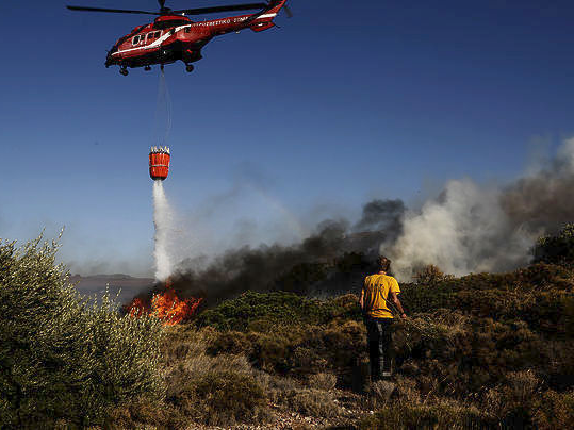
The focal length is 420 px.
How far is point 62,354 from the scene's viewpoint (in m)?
7.28

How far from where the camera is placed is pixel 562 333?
994 centimetres

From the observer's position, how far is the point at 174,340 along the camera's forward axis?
47.0ft

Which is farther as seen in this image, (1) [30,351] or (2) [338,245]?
(2) [338,245]

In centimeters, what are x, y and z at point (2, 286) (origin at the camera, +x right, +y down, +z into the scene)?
(-479, 122, 720)

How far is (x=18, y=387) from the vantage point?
22.3 feet

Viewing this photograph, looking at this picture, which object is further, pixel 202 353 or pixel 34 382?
pixel 202 353

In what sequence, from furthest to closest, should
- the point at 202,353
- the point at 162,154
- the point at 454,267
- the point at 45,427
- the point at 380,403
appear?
1. the point at 454,267
2. the point at 162,154
3. the point at 202,353
4. the point at 380,403
5. the point at 45,427

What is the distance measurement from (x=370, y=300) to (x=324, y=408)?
231cm

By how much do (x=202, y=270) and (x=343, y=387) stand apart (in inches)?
1679

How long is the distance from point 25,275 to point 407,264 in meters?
45.6

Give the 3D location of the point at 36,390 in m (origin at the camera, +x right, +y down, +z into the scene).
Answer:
(-4.09, 2.87, 6.96)

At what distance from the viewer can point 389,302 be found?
8.84 m

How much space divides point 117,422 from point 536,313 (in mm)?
10922

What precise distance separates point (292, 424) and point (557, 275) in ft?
57.3

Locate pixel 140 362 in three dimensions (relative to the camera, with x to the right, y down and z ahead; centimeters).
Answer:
(-282, 285, 812)

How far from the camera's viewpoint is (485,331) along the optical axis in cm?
1104

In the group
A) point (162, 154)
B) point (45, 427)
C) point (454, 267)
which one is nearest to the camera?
point (45, 427)

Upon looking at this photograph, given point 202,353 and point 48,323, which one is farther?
point 202,353

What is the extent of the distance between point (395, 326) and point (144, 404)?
7371 millimetres

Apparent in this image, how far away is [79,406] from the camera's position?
7.20 meters

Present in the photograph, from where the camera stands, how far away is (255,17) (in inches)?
920

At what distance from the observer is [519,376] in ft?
26.8
